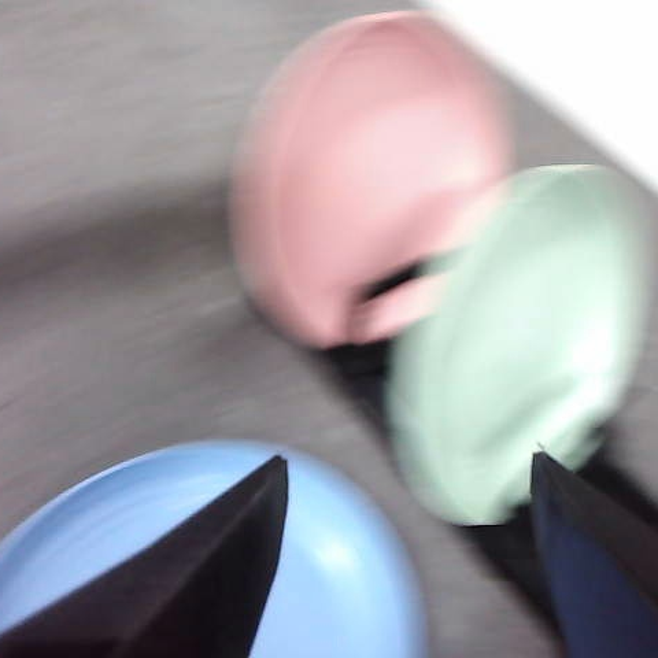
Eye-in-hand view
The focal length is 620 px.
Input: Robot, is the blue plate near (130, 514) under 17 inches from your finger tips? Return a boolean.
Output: true
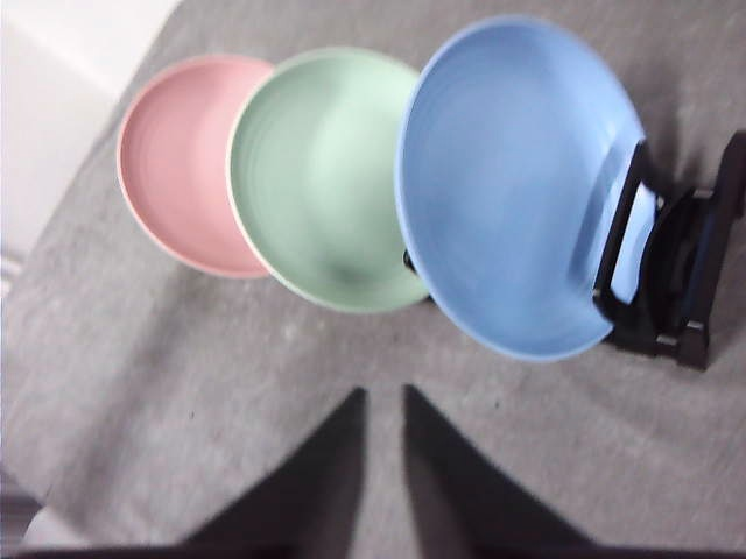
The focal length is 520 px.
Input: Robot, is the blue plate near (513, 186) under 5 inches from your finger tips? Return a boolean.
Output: false
